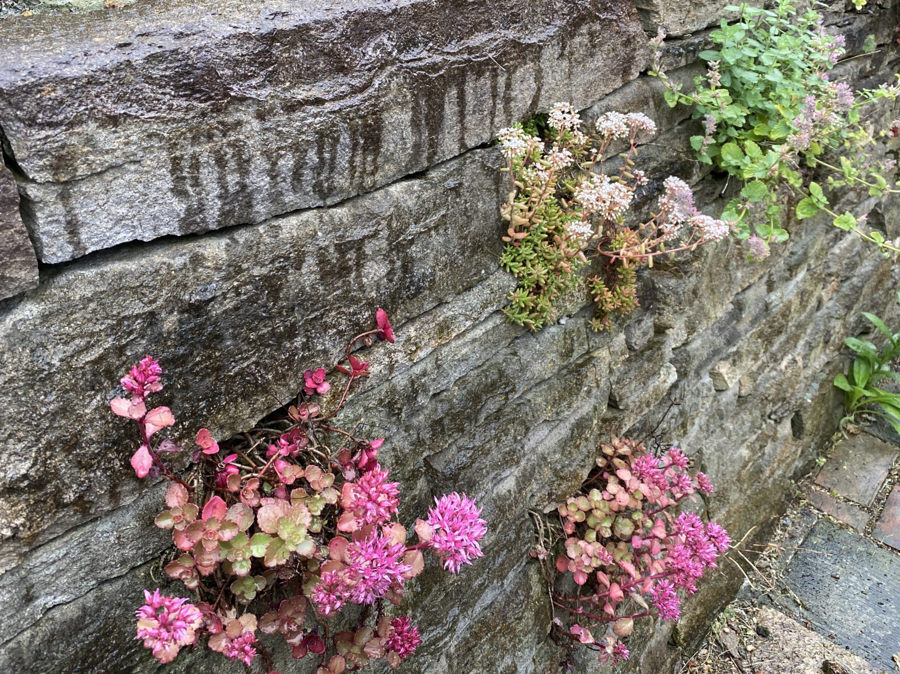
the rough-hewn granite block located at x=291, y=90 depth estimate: 611 millimeters.
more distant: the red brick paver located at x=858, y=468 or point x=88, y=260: The red brick paver located at x=858, y=468.
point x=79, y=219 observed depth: 551 millimeters.
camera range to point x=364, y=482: 640 millimeters.
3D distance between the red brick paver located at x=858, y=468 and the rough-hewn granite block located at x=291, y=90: 1125 millimeters.
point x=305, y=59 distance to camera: 616 millimeters.
